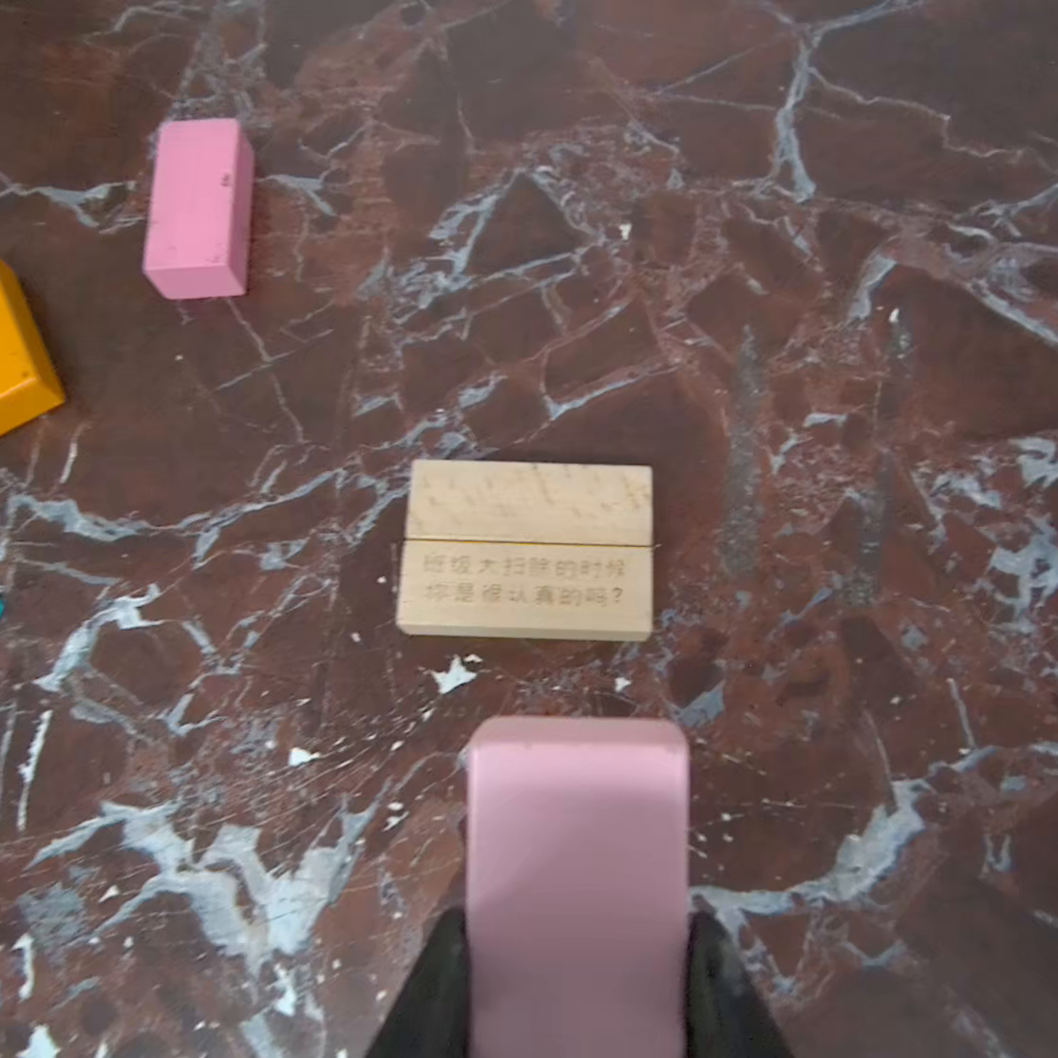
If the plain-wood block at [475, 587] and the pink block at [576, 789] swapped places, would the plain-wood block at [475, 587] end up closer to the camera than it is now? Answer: Yes
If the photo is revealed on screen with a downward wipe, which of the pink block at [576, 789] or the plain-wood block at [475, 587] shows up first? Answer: The plain-wood block
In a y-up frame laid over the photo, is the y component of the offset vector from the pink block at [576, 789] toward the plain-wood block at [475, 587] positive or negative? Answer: Positive
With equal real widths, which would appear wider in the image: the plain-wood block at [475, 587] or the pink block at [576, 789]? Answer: The pink block
